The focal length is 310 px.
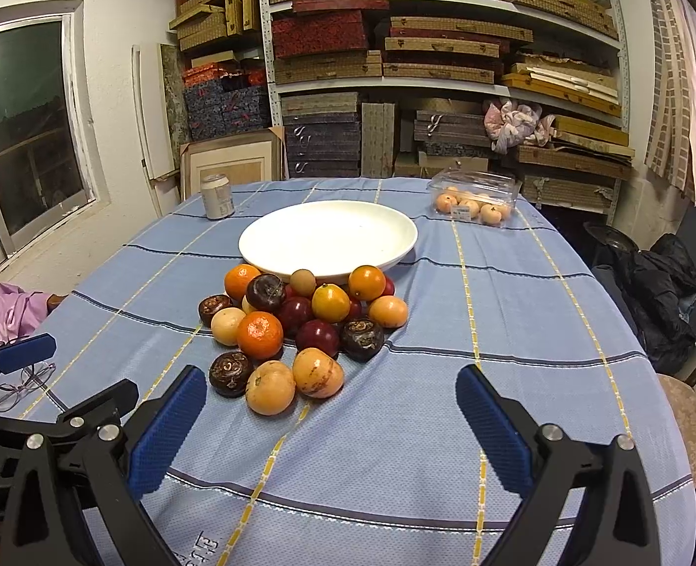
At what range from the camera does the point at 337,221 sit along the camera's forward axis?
20.72 inches

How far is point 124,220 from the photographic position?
123.6 cm

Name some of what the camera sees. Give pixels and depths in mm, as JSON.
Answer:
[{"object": "empty white plate", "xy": [330, 240], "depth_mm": 476}, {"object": "can", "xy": [217, 196], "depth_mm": 576}]

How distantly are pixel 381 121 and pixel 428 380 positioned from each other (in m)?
1.401

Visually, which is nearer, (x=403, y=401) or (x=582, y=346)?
(x=403, y=401)

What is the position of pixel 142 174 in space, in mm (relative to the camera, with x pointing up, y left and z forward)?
(591, 1099, 1296)

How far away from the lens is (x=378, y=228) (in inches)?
19.50

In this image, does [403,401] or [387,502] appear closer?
[387,502]

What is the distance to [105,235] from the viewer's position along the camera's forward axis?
1132mm

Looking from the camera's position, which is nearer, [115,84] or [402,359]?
[402,359]

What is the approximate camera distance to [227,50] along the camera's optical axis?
136.5 cm

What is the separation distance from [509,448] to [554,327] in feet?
0.988

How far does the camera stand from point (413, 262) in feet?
1.390

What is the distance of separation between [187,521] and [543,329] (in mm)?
388

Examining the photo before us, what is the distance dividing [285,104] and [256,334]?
4.836ft

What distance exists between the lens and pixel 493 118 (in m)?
1.170

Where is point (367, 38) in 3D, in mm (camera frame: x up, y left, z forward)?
(1103, -109, 1051)

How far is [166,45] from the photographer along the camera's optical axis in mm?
1116
